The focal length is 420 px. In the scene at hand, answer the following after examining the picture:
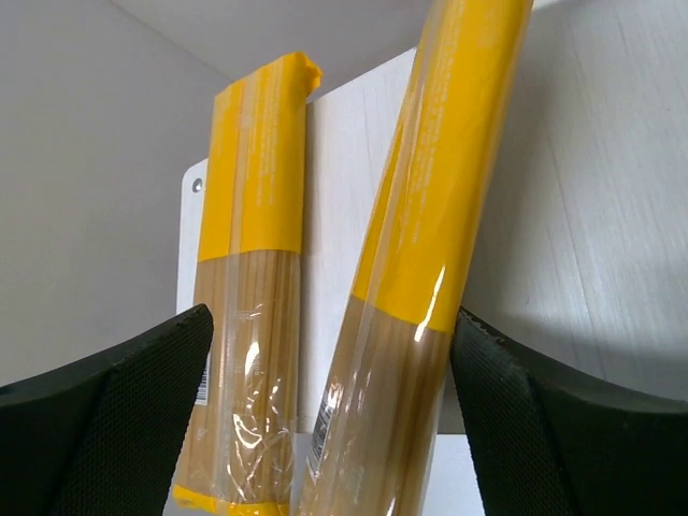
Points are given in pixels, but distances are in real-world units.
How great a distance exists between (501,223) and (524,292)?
32 millimetres

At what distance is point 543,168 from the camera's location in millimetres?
176

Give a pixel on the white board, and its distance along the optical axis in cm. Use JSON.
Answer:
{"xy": [333, 194], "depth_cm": 24.6}

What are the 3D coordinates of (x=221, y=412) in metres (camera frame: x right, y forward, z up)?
(-0.066, 0.227, -0.081)

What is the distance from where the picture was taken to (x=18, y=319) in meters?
0.316

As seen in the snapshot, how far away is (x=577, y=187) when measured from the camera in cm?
16.6

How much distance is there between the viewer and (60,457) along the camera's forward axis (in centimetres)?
7.0

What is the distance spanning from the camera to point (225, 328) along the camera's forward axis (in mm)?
238

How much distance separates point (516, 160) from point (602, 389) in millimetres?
130

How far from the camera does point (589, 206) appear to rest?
0.163 meters

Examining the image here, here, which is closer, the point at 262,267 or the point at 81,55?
the point at 262,267

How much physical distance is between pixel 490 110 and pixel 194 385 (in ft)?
0.405

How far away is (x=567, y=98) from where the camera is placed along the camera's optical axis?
0.175 metres

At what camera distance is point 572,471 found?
0.066 m

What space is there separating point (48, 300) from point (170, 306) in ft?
0.354

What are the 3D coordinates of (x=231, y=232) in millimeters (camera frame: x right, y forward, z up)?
(-67, 250, 17)

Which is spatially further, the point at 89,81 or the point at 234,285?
the point at 89,81

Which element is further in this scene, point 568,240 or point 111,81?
point 111,81
